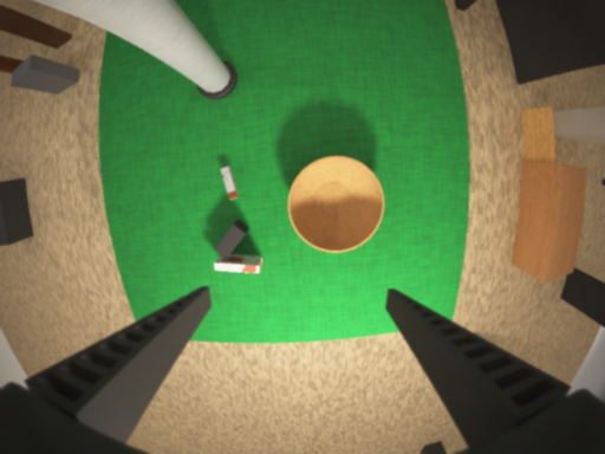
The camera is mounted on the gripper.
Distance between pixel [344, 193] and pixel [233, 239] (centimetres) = 24.7
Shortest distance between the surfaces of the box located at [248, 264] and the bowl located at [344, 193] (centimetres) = 10.8
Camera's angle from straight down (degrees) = 13
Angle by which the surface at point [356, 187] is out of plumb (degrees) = 54
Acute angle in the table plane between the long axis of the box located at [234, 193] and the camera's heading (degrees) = 14
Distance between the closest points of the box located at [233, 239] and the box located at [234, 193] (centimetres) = 4.5
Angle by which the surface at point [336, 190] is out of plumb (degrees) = 90
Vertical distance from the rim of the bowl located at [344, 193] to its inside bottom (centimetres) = 7.2
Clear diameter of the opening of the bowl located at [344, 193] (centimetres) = 17.2
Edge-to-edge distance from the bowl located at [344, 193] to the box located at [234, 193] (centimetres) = 11.4
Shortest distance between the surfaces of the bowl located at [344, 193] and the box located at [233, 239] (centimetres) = 9.9
